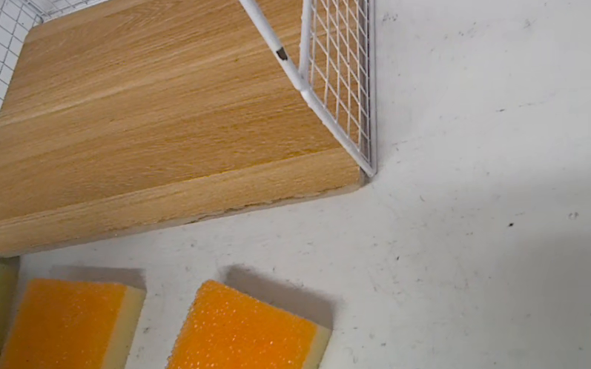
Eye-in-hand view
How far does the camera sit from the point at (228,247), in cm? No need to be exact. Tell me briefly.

The point at (228,247) lies at roughly 29 centimeters from the camera.

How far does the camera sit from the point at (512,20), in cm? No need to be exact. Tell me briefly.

The point at (512,20) lies at roughly 26 centimeters from the camera.

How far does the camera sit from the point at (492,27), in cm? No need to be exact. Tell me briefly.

The point at (492,27) lies at roughly 26 centimeters from the camera.

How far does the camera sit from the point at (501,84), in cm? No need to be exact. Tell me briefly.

The point at (501,84) lies at roughly 25 centimeters from the camera.

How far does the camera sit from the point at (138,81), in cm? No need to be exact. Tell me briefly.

The point at (138,81) lies at roughly 37 centimeters from the camera.

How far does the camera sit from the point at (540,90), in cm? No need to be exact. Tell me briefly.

The point at (540,90) lies at roughly 24 centimeters from the camera.

